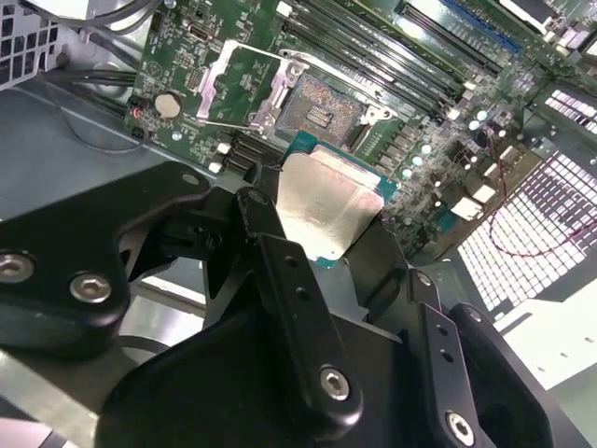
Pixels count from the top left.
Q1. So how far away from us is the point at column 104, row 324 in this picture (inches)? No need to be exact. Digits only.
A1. 2

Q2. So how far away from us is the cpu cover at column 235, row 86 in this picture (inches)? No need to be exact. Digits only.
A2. 12

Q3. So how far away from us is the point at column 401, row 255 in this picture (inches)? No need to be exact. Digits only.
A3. 5

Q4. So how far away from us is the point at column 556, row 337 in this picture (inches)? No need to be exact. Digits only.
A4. 20

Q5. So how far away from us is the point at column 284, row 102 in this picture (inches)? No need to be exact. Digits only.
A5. 12

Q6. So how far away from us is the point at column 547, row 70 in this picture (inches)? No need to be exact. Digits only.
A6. 11

